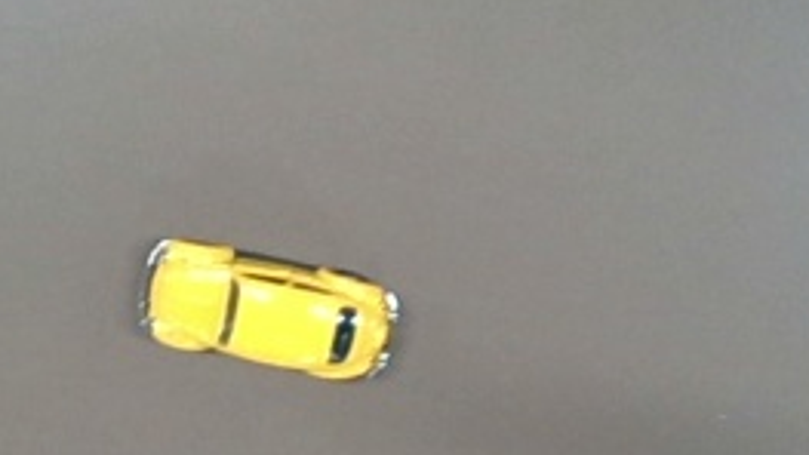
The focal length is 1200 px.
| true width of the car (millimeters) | 44 |
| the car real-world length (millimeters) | 110 |
